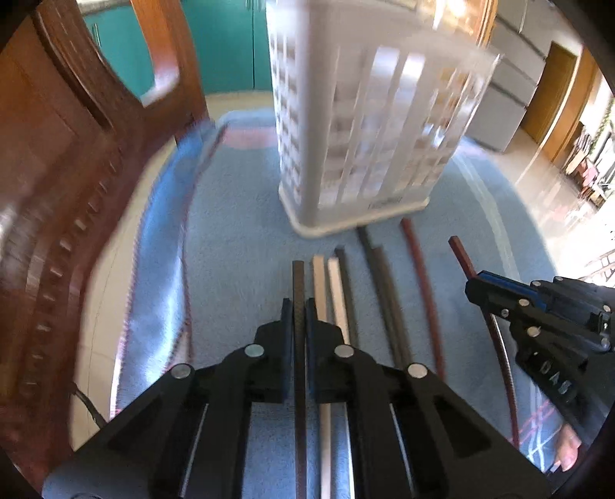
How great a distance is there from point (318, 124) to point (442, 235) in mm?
136

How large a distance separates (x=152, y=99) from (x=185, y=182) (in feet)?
0.239

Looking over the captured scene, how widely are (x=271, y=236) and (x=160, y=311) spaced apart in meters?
0.086

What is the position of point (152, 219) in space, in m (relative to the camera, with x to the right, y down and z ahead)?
(-0.104, -0.020, 0.145)

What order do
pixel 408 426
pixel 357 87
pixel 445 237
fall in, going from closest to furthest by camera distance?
pixel 408 426 < pixel 357 87 < pixel 445 237

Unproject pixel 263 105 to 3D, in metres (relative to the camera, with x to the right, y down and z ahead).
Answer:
(-0.179, -0.740, 1.052)

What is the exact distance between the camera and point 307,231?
155mm

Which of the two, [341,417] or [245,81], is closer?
[341,417]

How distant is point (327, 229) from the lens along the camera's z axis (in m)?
0.158

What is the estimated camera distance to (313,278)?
0.458 feet

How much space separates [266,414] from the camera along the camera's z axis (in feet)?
0.321

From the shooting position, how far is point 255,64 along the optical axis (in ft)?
3.093

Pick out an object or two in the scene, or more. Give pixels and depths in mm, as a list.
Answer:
- dark brown chopstick (298, 276): 132 mm
- white slotted basket (346, 154): 114 mm

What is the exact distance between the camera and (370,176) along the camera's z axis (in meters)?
0.135

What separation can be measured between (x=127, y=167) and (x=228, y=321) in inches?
4.26

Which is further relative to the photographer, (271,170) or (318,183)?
(271,170)

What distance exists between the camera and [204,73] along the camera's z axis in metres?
0.935

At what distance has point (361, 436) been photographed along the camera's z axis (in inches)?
1.64
